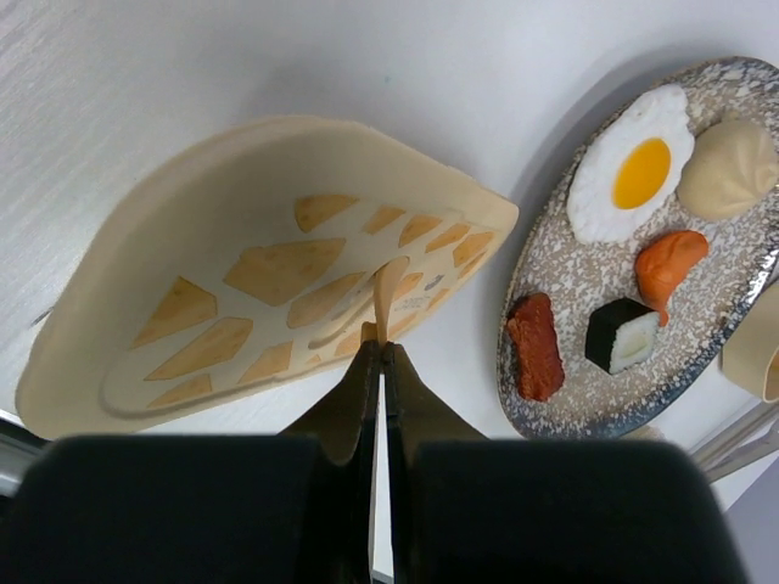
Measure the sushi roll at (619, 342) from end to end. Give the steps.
Physical span ≈ 5.0 cm
Opposite edges: (611, 374), (630, 300)
Span in the image = √((630 − 611)² + (374 − 300)²) = 76 px
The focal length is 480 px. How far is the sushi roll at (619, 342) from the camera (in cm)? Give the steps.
Depth = focal length × physical span ÷ span in the image = 480 × 5.0 ÷ 76 = 31.6 cm
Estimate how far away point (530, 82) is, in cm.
22.1
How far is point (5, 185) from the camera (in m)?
0.15
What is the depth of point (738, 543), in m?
0.71
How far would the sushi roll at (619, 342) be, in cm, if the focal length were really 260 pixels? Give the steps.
Depth = focal length × physical span ÷ span in the image = 260 × 5.0 ÷ 76 = 17.1 cm
